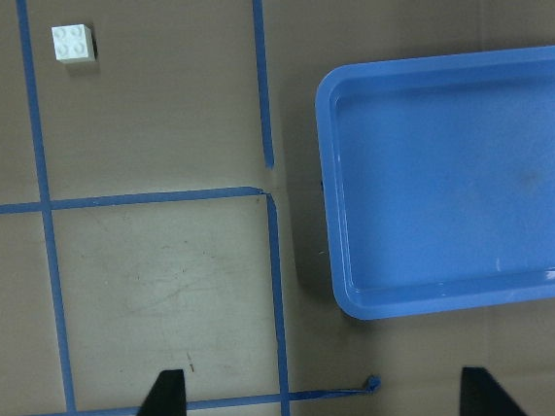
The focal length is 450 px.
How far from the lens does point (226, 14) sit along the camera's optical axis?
47.8 centimetres

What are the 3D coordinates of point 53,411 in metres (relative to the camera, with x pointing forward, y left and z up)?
(0.515, 0.253, -0.231)

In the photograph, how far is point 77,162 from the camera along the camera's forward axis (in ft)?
1.608

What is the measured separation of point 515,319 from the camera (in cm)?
51.5

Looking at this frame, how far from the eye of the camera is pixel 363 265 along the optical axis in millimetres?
503

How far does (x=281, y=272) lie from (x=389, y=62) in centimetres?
25.0

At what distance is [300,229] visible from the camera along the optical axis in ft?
1.643

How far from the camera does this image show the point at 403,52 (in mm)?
485

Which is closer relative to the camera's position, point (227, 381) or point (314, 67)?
point (314, 67)

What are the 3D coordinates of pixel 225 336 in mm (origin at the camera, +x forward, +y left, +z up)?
(511, 58, -146)

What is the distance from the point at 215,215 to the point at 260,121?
11.4 cm

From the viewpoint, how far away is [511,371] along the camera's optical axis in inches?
20.50

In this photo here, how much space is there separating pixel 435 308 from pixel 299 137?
0.772ft

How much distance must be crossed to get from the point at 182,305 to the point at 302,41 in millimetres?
318

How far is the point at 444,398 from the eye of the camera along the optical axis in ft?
1.713

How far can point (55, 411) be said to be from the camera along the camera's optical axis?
1.690 ft

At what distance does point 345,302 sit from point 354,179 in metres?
0.134

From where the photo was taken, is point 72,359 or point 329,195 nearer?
point 329,195

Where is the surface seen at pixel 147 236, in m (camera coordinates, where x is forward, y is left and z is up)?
(0.499, 0.143, -0.032)

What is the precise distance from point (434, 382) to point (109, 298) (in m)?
0.385
